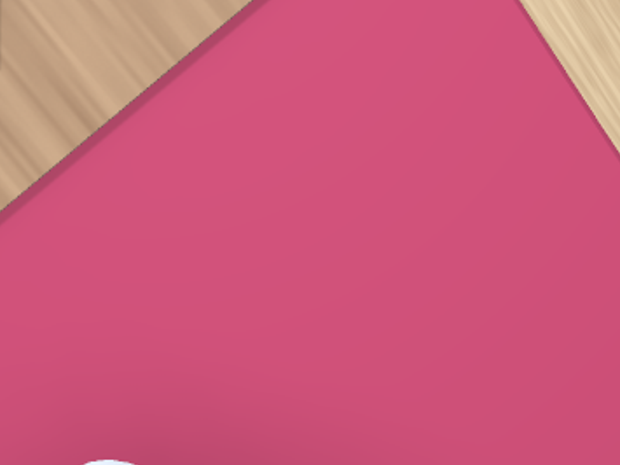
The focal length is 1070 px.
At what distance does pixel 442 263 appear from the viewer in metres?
0.28

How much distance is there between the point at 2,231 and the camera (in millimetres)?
276

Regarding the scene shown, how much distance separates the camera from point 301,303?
283 mm

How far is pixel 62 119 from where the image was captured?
0.28 metres

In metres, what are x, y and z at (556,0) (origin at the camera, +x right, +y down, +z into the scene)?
(0.215, -0.203, 0.981)

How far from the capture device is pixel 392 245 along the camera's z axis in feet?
0.93

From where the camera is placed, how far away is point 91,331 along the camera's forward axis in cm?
27.8

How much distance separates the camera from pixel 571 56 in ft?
3.23

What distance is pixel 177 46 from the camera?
10.92 inches

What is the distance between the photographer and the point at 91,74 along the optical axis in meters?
0.28
